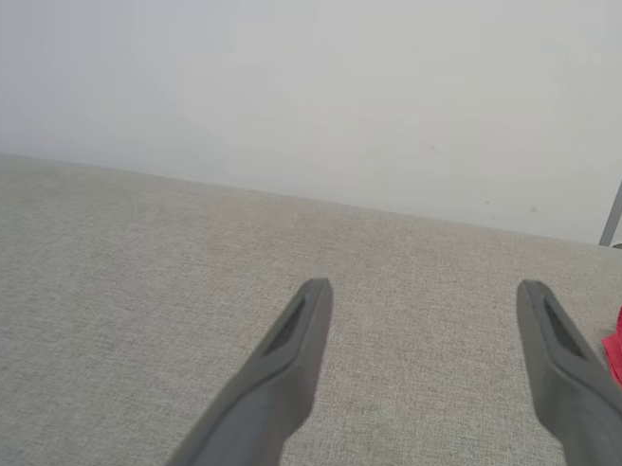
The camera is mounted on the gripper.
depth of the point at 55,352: 11.1 inches
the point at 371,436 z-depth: 9.1 inches
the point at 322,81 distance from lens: 23.1 inches
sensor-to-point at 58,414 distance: 9.8 inches
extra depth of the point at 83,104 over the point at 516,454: 19.3 inches
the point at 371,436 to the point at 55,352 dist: 6.8 inches
